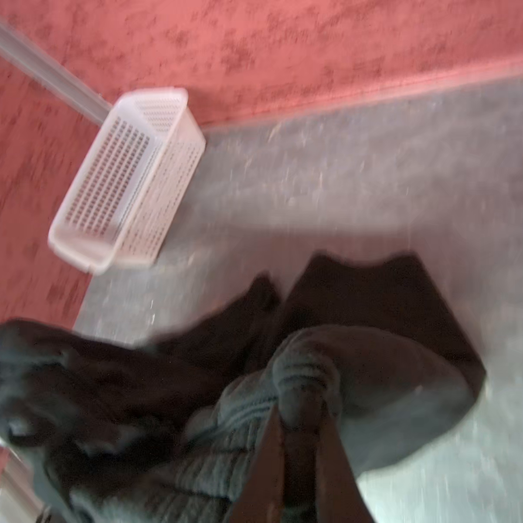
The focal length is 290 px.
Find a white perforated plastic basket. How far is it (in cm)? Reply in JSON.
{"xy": [129, 186], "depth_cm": 72.0}
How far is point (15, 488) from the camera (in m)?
0.576
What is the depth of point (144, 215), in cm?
53.9
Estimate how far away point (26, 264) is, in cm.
63.2
